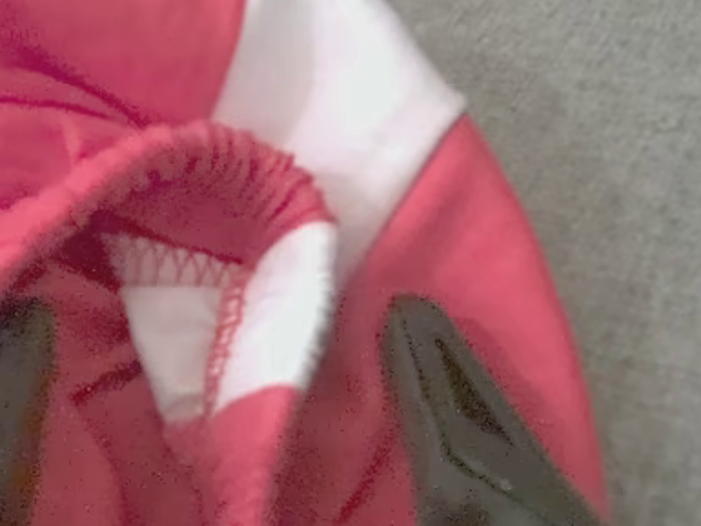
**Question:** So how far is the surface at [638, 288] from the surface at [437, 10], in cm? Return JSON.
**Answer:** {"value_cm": 8.1}

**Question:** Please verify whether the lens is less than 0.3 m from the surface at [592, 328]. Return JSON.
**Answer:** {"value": true}

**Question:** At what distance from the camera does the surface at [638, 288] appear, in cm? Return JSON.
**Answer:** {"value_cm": 12.7}

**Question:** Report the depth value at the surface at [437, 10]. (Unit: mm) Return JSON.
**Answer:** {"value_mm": 182}

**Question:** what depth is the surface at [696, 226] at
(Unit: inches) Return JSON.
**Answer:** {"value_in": 5.2}

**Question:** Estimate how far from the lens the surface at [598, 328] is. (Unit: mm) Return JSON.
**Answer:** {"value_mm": 124}

